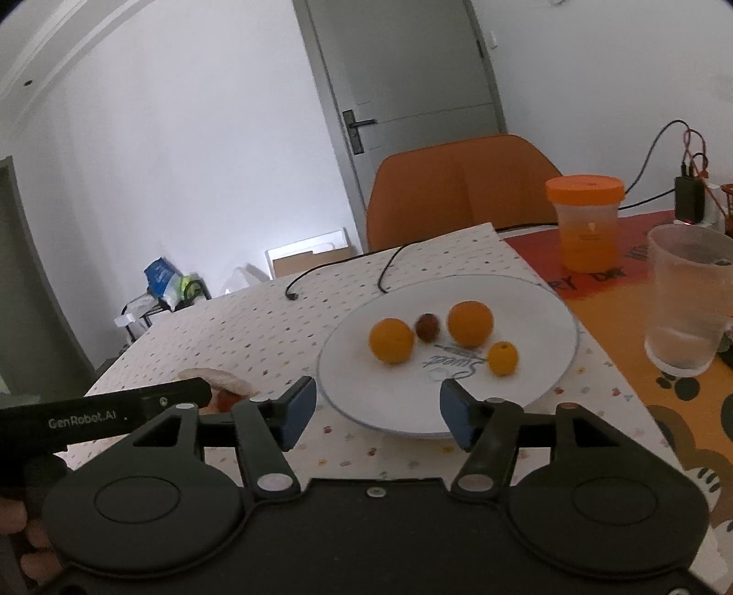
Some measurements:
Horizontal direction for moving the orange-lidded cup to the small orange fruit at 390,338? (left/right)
left

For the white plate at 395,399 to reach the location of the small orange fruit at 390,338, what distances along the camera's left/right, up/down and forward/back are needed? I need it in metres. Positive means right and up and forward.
(-0.003, 0.046, 0.026)

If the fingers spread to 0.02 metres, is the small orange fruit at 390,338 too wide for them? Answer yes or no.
yes

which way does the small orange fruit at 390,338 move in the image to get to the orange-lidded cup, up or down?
up

